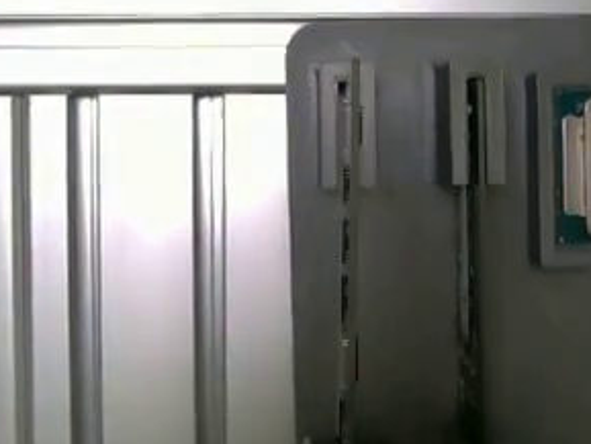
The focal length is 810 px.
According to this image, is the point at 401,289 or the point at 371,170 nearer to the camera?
the point at 371,170

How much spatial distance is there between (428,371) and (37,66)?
153 mm

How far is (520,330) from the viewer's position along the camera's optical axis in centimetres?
24.8

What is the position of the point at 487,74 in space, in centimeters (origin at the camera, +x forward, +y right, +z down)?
(22.1, 5.3, -4.1)

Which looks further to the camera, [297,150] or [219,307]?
[219,307]

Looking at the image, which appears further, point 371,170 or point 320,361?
point 320,361

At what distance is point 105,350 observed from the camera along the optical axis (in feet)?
0.850

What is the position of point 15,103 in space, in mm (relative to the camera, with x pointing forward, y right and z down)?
(251, -89, -38)

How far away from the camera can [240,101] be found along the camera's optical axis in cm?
25.1

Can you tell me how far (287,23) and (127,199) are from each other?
0.075 meters

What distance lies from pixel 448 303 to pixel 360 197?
4.2 centimetres

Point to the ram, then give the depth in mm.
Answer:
(342, 254), 242 mm

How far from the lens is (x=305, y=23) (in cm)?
24.8

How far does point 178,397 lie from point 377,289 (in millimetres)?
73

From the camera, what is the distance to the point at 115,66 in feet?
0.815

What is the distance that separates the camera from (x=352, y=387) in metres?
0.245

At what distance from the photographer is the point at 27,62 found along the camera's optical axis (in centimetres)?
24.8

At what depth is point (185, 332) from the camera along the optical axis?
0.849 ft
